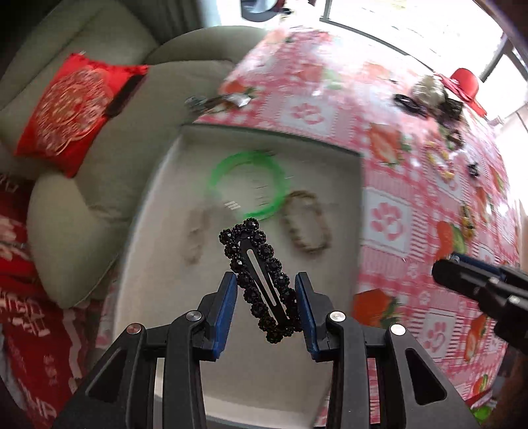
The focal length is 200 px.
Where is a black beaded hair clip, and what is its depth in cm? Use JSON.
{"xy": [243, 237], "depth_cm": 12.9}
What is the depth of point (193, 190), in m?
0.208
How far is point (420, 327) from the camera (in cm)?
17.0
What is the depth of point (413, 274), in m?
0.187
